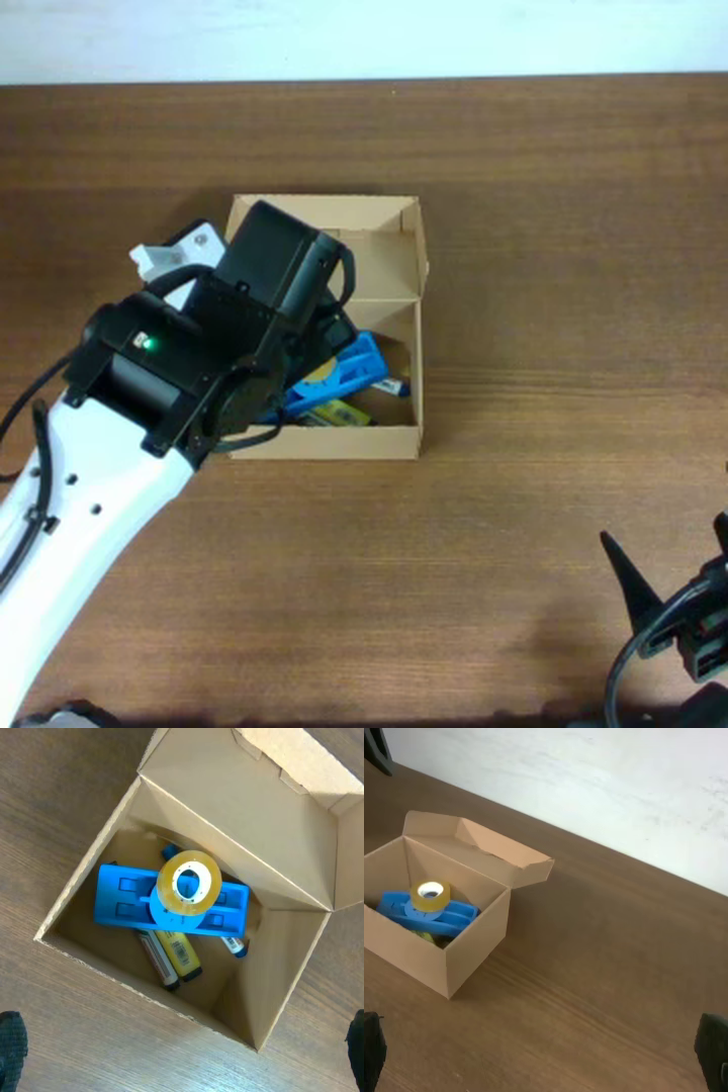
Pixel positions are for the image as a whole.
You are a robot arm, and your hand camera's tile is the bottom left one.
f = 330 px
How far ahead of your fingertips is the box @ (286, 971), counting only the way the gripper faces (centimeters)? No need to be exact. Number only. 16
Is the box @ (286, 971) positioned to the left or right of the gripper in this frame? right
